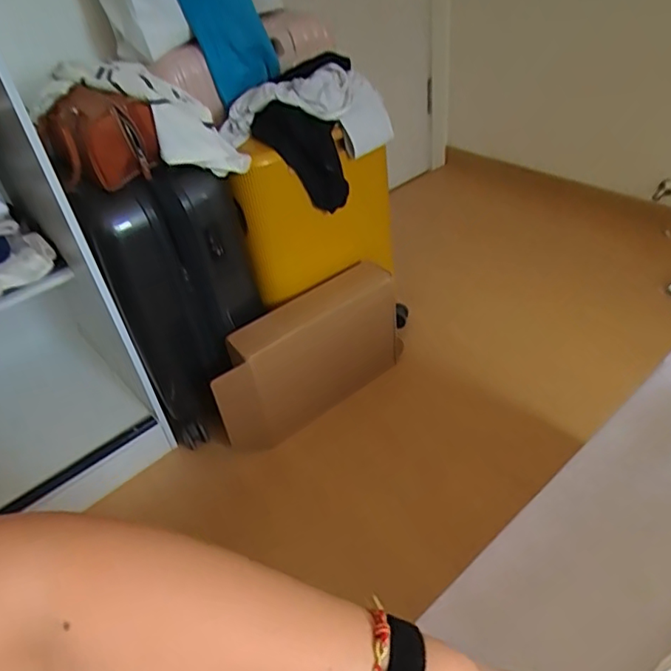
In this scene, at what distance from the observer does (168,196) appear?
2.829 feet

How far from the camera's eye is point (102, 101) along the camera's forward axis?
84.6 cm

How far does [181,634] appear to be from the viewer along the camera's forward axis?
266mm

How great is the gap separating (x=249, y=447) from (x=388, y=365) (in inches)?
13.87

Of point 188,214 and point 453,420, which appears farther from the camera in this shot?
point 453,420

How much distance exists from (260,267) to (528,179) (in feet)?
3.653

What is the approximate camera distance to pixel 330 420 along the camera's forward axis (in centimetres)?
120.6

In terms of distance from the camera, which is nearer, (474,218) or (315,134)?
(315,134)

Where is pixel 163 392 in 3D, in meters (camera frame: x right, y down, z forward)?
(-0.342, 0.114, 1.122)

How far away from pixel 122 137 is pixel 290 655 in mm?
678

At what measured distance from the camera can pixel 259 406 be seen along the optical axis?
110.0 cm

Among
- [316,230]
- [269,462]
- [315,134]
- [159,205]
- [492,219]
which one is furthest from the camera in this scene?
[492,219]

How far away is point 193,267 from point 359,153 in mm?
360

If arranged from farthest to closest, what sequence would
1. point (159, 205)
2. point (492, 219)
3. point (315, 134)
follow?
1. point (492, 219)
2. point (315, 134)
3. point (159, 205)

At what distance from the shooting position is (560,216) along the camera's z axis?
5.582 ft

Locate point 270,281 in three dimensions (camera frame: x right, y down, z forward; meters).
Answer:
(-0.124, -0.103, 1.083)

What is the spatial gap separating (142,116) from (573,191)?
4.522 ft

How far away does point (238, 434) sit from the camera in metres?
1.129

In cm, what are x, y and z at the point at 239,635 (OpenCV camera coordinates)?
(-4.7, 14.6, 27.5)

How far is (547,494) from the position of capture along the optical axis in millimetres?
582

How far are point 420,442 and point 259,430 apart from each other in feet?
1.130

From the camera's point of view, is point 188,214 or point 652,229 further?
point 652,229

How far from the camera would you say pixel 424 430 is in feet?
4.014
